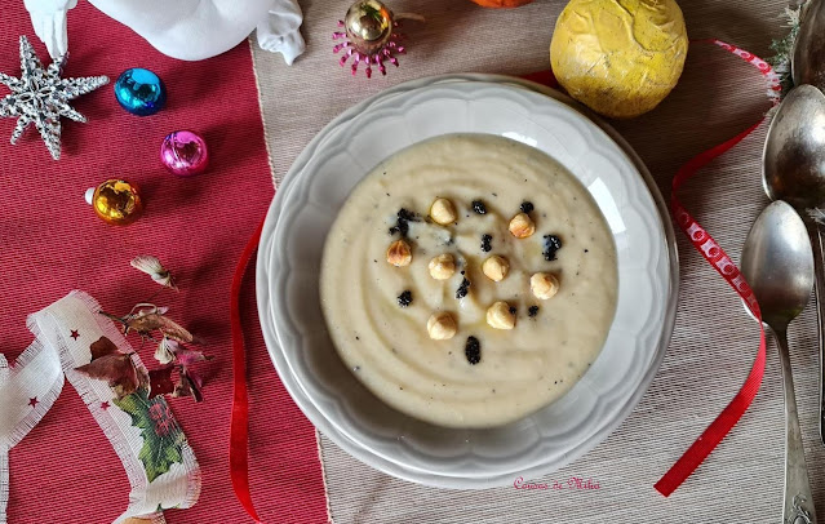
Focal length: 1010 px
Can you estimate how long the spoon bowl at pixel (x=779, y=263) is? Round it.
3 inches

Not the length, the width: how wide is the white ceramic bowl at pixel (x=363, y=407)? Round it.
8 inches

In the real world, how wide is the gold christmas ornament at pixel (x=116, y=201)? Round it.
1 inch

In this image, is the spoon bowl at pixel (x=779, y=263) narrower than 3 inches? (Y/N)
Y

